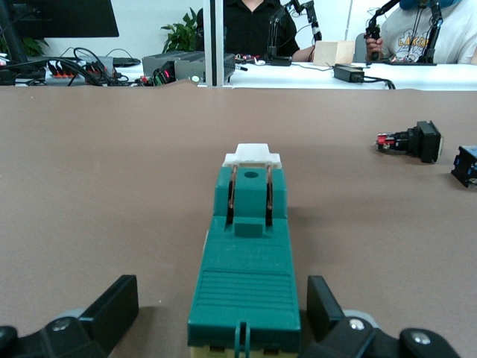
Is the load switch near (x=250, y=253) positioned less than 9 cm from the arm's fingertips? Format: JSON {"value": true}
